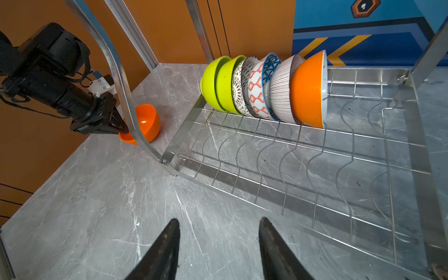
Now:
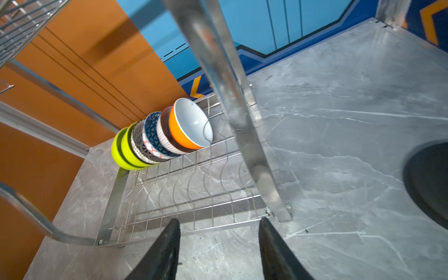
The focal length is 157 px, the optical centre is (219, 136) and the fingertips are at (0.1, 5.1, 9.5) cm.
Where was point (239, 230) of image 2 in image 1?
[331, 249]
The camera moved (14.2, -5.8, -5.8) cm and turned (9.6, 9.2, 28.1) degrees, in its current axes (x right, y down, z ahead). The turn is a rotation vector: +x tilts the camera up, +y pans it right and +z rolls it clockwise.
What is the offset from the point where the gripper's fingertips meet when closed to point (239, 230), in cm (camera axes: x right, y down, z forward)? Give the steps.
In image 1: (331, 249)
Lens distortion: small
Without the rotation = (331, 249) rotated by (-9.6, -9.2, -28.1) degrees = (350, 213)
Shift in x = 350 - 239 = 111 px
Pixels from centre = 350 - 219 = 131 px
Depth = (focal length · move right - pixels from centre · move ahead) / shift = (157 · 14.2 - 131 · (-5.8)) / 111 = (2229.4 - (-759.8)) / 111 = 2989.2 / 111 = 26.9 cm
Right of the camera ≈ 3.4 cm
Down from the camera ≈ 15.0 cm
Offset = (right, down, depth) - fingertips = (3.4, 15.0, 26.9) - (0.1, 5.1, 9.5) = (3.3, 9.9, 17.4) cm
Would the fingertips close on that exact spot? no
